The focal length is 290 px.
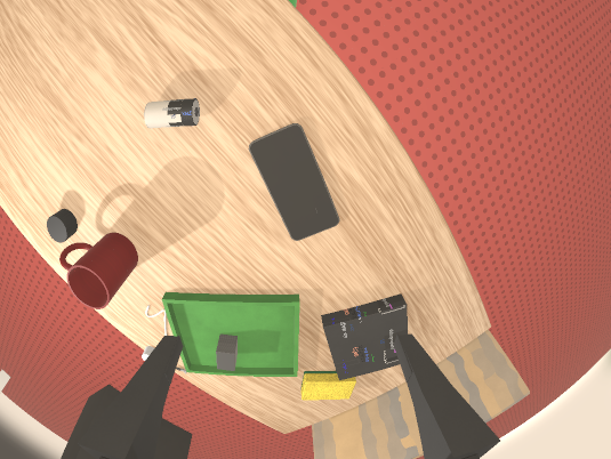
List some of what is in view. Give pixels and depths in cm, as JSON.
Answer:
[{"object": "tray", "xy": [250, 328], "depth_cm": 46.0}, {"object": "cap", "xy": [62, 225], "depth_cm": 32.9}, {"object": "phone", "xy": [295, 182], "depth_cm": 35.6}, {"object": "block", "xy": [226, 352], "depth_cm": 42.7}, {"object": "mug", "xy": [105, 264], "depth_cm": 31.3}, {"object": "battery", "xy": [171, 113], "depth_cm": 28.5}]

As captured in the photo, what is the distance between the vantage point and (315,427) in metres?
0.764

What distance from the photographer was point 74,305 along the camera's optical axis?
122.5 cm

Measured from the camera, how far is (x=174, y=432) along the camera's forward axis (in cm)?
170.7

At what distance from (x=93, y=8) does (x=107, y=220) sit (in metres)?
0.317

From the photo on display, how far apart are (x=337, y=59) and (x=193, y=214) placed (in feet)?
0.892

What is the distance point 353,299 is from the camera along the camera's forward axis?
0.451m

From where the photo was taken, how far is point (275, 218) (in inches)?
15.11

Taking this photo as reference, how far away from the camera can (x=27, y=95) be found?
26.4 centimetres

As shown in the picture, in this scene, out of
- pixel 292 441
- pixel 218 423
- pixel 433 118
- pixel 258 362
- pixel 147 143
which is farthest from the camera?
pixel 292 441

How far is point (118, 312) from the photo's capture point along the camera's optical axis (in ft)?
1.438

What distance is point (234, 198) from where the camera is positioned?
0.367 m

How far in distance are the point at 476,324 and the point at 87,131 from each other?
76.9 cm

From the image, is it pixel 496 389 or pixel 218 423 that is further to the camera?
pixel 218 423

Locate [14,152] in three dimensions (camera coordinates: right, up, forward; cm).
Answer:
(-48.4, 13.1, 29.6)

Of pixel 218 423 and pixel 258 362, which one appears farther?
pixel 218 423

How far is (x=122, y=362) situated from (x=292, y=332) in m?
1.609

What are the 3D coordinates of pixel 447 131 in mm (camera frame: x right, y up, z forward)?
(553, 375, 992)
